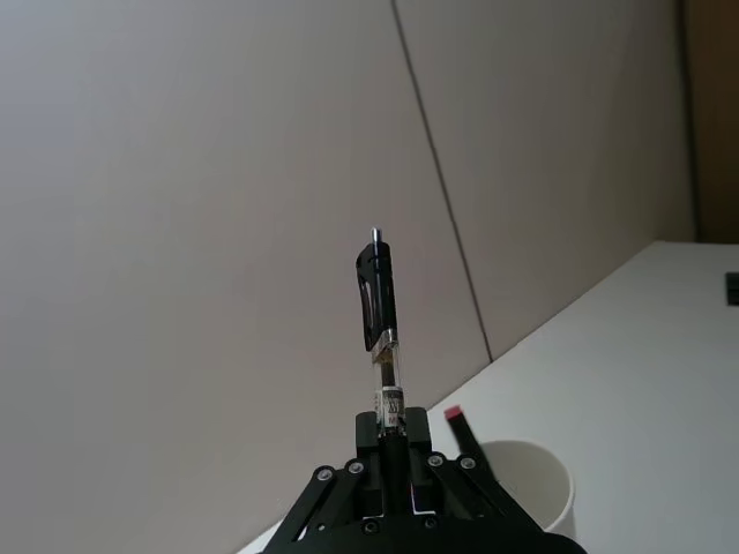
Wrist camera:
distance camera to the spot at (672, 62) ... 20.6 in
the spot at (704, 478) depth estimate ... 9.6 in
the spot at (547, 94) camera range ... 16.5 in
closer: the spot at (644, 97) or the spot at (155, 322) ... the spot at (155, 322)
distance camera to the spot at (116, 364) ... 10.4 in
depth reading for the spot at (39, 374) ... 9.6 in
